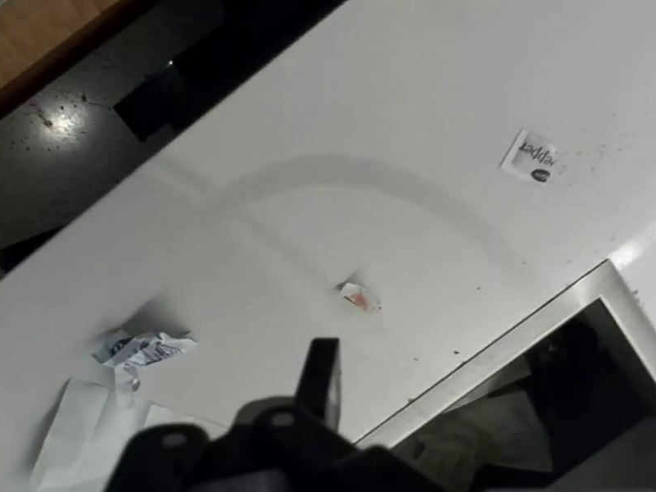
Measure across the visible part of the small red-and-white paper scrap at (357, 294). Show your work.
Actual span ≈ 2.7 cm
Endpoints: (341, 283), (379, 309)
Span in pixels = √((379 - 341)² + (309 - 283)²) = 46 px
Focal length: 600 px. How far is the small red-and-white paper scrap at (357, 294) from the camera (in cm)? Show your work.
Distance = focal length × actual span / span in pixels = 600 × 2.7 / 46 = 35.2 cm
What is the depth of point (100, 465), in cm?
36.0
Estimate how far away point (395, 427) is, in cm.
37.9
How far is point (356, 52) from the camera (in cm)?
31.8
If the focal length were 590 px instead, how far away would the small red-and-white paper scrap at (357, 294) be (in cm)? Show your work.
Distance = focal length × actual span / span in pixels = 590 × 2.7 / 46 = 34.6 cm
